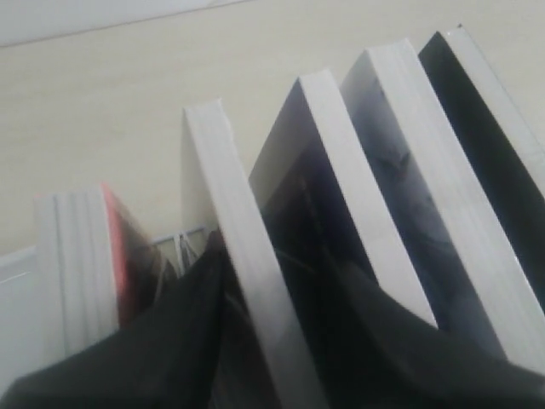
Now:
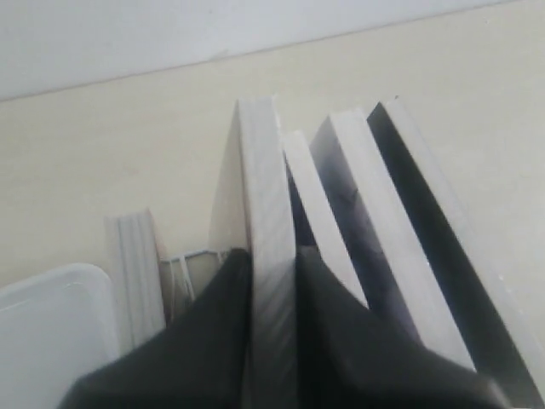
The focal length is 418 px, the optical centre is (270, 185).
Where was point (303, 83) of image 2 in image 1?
[316, 33]
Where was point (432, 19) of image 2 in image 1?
out of view
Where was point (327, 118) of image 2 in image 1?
[363, 53]
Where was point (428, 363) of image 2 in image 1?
on the gripper
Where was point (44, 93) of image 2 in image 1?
[14, 44]
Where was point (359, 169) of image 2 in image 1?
[410, 124]
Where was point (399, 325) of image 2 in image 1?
[468, 347]
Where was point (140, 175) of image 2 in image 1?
[126, 140]
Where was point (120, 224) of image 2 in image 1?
[57, 203]
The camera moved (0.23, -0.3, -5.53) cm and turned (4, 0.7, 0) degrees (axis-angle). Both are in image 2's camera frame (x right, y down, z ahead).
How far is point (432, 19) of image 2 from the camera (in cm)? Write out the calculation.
Match in image 1: out of view, so can't triangulate
Depth by eye ≈ 53.0 cm
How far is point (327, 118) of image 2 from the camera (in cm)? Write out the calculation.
Match in image 1: (363, 53)
Lens distortion: small
Corrected for the turn = (363, 53) rotated by (-4, -0.7, 0) degrees = (356, 85)
Disparity in y = 85 - 118 = -33 px
Pixels from centre = 85 - 185 = -100 px
Depth = (focal length · move down - pixels from centre · move ahead) / disparity = (418 · (-0.3) - (-100) · (-5.53)) / (-33) = (-125.4 - 553) / (-33) = -678.4 / (-33) = 20.6 cm
